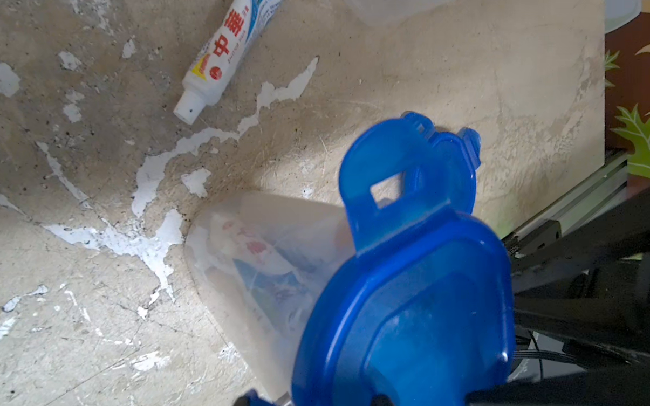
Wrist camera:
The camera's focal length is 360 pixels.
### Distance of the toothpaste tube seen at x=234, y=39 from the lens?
187 mm

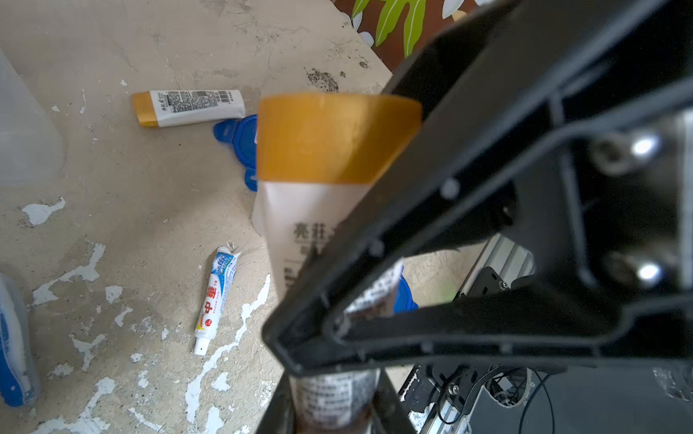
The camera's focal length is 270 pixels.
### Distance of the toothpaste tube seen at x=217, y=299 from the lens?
261 mm

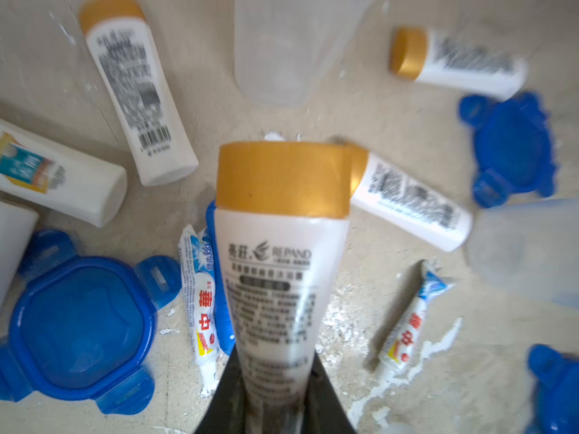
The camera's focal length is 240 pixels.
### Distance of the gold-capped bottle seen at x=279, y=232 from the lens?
62 mm

